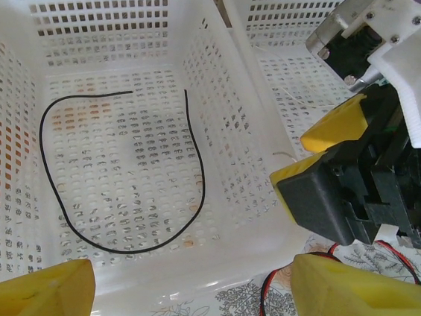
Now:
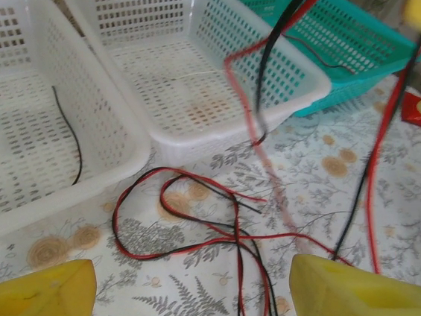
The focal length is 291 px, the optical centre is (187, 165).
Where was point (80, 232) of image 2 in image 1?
hidden
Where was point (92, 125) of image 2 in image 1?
[227, 159]
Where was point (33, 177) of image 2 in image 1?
[154, 196]
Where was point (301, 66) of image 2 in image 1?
out of view
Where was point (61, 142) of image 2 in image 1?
[185, 161]
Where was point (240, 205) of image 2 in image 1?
hidden
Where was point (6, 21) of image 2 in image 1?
[157, 12]
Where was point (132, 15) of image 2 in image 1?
[285, 19]
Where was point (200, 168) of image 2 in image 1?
hidden
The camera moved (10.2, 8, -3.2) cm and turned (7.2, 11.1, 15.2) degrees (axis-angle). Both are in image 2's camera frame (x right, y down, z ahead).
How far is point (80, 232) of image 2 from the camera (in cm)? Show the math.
Same point in image 1: hidden, so can't triangulate
Estimated depth: about 32.3 cm
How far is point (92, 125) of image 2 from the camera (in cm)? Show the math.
Same point in image 1: (227, 159)
Lens distortion: small
With the camera's turn undone = (227, 159) rotated by (-7.2, -11.1, -15.2) degrees = (173, 192)
Disparity in x = 173 - 92 = 81 px
Pixels from centre = 173 - 187 = -14 px
Depth = (focal length * move right - pixels from centre * move ahead) / disparity = (291 * 10.2 - (-14) * (-3.2)) / 81 = (2968.2 - 44.8) / 81 = 2923.4 / 81 = 36.1 cm
